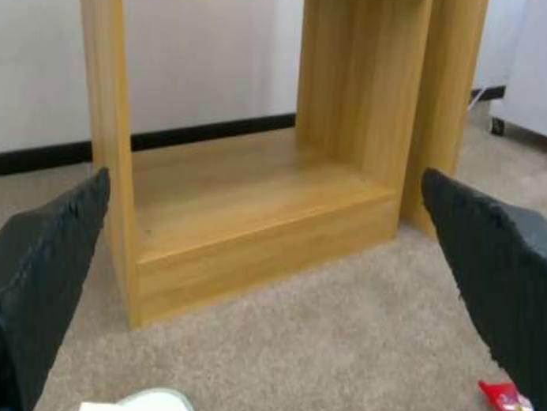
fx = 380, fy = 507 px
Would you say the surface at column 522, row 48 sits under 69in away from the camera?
Yes

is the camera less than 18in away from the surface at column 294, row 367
No

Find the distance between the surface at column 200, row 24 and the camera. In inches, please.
It's roughly 42.4in from the lens.

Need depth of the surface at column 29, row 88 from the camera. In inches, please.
Roughly 36.2in from the viewpoint.

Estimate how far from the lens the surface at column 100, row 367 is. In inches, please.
Estimated at 20.9in.

